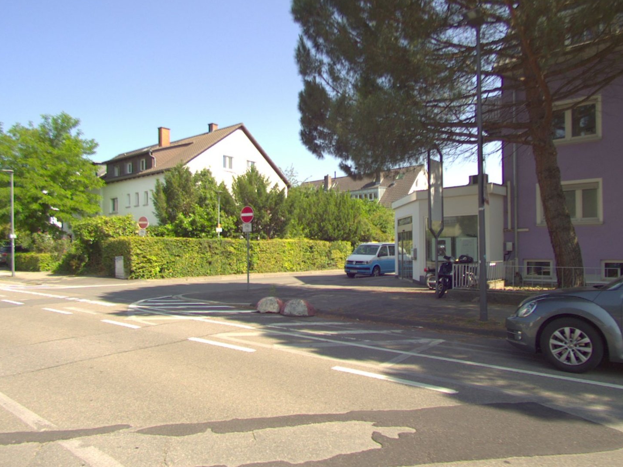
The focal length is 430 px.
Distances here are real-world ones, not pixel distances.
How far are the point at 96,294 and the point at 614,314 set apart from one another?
16361 millimetres

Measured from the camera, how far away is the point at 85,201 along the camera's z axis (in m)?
30.8

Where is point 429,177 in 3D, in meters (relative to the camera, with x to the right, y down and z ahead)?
(3.10, -1.44, 11.36)

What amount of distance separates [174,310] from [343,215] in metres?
21.5

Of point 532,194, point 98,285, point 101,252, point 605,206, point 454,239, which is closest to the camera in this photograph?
point 605,206

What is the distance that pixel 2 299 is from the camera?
46.8ft

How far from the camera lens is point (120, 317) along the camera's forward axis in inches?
395

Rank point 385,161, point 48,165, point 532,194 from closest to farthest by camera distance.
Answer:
point 385,161 → point 532,194 → point 48,165

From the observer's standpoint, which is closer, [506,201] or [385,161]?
[385,161]

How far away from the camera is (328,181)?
6644 centimetres

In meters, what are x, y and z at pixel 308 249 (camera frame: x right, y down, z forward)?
(-0.19, 1.10, 29.58)

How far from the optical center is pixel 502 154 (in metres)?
16.1

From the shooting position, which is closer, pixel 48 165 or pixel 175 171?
pixel 175 171

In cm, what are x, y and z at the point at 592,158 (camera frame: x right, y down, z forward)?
(929, -240, 1433)

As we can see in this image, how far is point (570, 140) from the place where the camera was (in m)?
14.8

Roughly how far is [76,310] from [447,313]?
9.29m

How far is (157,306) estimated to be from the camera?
39.5 ft

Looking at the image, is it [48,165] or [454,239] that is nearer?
[454,239]

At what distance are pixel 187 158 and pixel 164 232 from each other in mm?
7831

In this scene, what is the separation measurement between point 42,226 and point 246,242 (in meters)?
14.9

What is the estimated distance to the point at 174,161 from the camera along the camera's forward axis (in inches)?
1241

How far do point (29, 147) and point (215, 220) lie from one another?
14999 mm

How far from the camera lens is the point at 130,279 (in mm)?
20322
